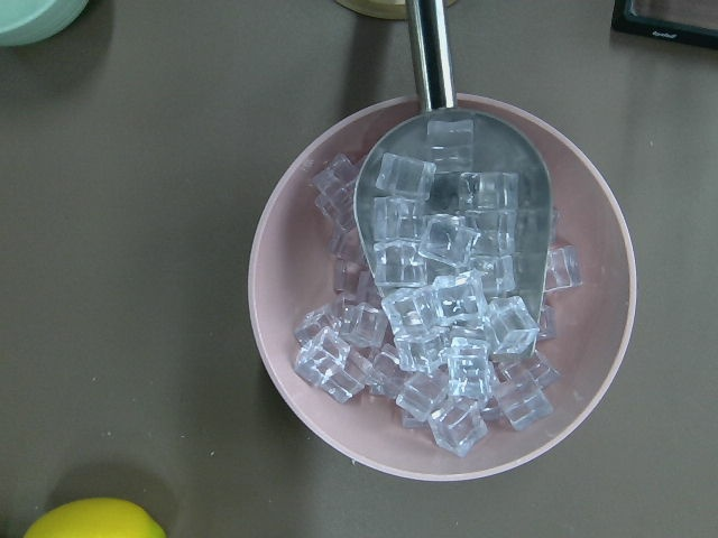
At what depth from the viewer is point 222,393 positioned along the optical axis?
364 millimetres

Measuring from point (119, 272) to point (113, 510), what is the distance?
156 millimetres

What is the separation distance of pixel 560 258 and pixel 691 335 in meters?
0.14

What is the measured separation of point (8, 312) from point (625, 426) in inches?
17.37

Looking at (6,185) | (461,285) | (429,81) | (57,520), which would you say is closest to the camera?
(429,81)

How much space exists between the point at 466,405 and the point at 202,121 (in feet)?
0.85

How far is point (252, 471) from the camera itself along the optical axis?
364 mm

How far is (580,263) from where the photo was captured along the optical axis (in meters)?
0.31

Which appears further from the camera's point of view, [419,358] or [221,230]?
[221,230]

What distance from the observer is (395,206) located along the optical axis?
278mm

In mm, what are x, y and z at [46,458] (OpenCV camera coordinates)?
(-221, 135, 363)

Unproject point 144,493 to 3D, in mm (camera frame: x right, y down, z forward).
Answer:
(-152, 159, 364)

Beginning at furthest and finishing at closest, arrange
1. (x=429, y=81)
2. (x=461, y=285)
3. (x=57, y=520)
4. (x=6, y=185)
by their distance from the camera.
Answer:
(x=6, y=185), (x=57, y=520), (x=461, y=285), (x=429, y=81)

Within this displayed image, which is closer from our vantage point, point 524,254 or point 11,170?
point 524,254

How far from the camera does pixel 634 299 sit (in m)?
0.27

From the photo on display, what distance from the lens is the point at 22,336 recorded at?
1.191 ft

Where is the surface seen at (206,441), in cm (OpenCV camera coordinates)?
(-10.8, 12.2, 36.4)

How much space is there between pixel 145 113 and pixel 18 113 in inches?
3.52

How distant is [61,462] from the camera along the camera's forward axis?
36.3 cm

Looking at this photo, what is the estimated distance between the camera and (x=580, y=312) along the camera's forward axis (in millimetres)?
309

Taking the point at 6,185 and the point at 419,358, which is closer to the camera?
the point at 419,358

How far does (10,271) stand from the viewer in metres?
0.36

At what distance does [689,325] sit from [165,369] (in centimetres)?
37.0
